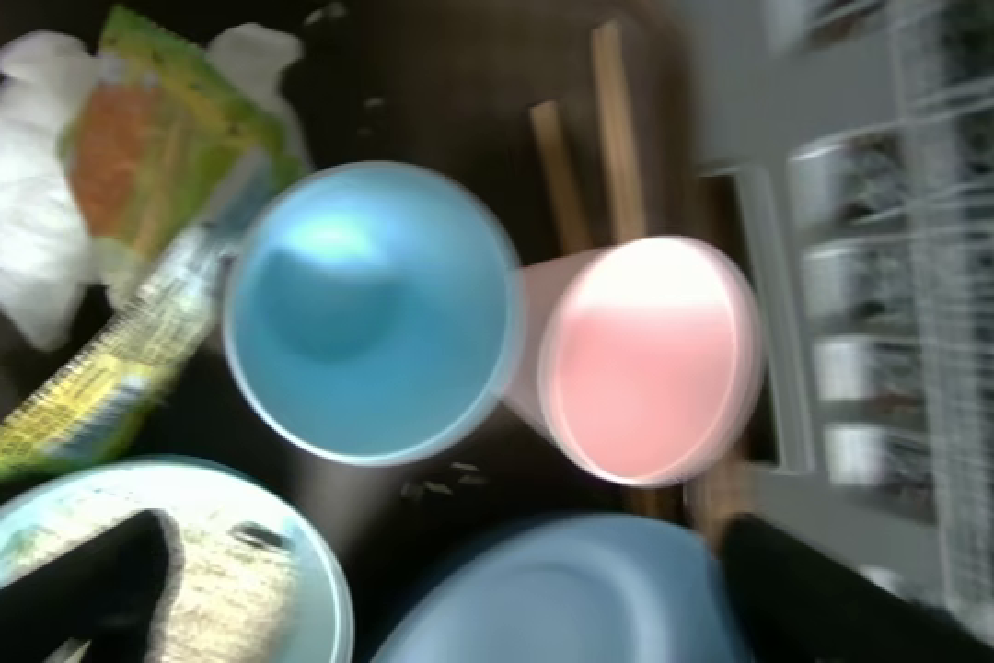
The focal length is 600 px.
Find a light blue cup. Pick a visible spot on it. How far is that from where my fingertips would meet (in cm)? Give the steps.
Where the fingertips would meet: at (444, 544), depth ≈ 9.5 cm
Light blue cup: at (374, 315), depth ≈ 21.9 cm
Ahead = object depth − fingertip depth = 21.9 − 9.5 = 12.4 cm
Right of the fingertips ≈ -2.7 cm
Down from the fingertips ≈ -4.0 cm
Total distance = √(ahead² + right² + down²) = √(12.4² + (-2.7)² + (-4.0)²) = 13.3 cm
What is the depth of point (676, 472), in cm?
19.1
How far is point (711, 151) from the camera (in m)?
0.27
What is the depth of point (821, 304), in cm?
24.8
